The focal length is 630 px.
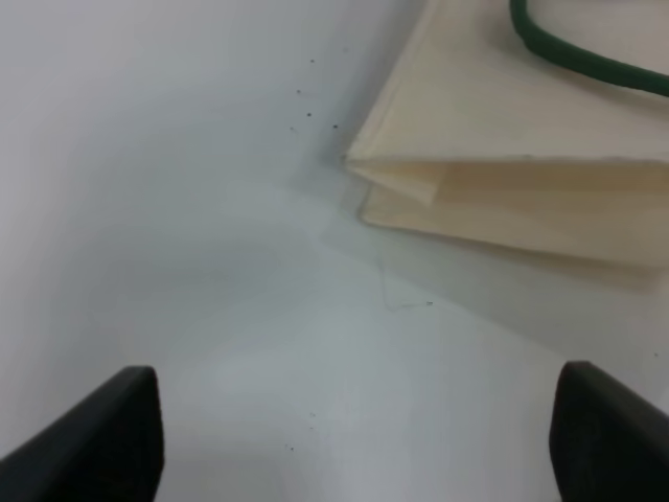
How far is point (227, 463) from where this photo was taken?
1.115 ft

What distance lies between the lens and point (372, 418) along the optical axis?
0.352 meters

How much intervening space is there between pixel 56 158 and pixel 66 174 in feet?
0.057

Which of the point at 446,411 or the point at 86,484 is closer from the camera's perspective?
the point at 86,484

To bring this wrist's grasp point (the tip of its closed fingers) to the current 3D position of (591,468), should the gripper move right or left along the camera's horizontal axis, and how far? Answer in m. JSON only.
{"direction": "right", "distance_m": 0.039}

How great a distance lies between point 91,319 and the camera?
1.266 feet

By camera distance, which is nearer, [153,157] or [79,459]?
[79,459]

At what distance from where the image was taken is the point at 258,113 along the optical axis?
47.4 centimetres

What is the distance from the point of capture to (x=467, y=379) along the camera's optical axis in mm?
365

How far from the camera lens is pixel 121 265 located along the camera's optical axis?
1.333 ft

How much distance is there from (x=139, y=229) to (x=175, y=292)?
56mm

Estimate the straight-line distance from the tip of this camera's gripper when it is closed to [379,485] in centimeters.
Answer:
22.9

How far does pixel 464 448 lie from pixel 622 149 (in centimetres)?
19.0

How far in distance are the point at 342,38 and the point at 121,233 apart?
237mm

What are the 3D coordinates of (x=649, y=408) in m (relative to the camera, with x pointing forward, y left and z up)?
(0.099, -0.048, -0.024)

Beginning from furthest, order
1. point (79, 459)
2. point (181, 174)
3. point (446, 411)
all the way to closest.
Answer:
point (181, 174)
point (446, 411)
point (79, 459)

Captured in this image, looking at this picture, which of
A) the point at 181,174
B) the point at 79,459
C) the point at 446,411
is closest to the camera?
the point at 79,459

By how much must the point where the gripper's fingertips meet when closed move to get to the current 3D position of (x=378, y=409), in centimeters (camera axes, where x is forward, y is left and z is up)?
(23.1, -1.8, -5.6)

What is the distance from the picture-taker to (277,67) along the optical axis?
1.636ft

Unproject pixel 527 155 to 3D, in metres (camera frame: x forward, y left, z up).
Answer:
(0.370, -0.108, 0.058)

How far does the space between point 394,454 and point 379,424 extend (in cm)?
1.8

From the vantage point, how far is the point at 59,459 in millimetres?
88

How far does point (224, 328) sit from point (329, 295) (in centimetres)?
6.7

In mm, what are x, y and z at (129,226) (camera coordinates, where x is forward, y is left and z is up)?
(422, 140, 19)

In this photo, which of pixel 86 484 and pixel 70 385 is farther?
pixel 70 385

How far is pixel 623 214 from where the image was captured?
1.284 feet

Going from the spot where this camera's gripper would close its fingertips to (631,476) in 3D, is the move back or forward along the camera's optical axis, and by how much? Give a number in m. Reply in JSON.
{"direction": "back", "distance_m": 0.029}
